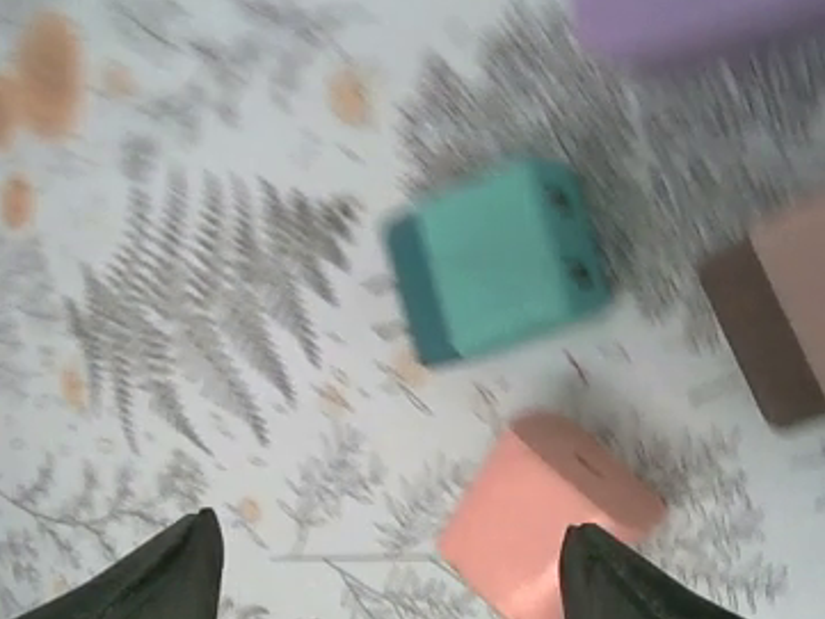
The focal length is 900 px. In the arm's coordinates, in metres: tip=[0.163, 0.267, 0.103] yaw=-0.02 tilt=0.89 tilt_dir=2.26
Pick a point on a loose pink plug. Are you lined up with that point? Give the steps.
Loose pink plug: at (545, 526)
Spot straight below the gripper: (643, 434)
Error right in the picture ≈ -0.011 m
Error up in the picture ≈ -0.018 m
Picture right, in the arm's axes = (cos(yaw), sin(yaw)) = (cos(-0.02), sin(-0.02)) = (1.000, -0.020)
Picture up, in the arm's axes = (-sin(yaw), cos(yaw)) = (0.020, 1.000)
Move = error right * picture right + error up * picture up = -0.011 * (1.000, -0.020) + (-0.018) * (0.020, 1.000) = (-0.011, -0.018) m
Goal = tip + move = (0.163, 0.267) + (-0.011, -0.018) = (0.152, 0.249) m
Length of the move = sqrt((-0.011)^2 + (-0.018)^2) = 0.021 m
Lined up (within 0.02 m)? 0.021 >= 0.02, so no
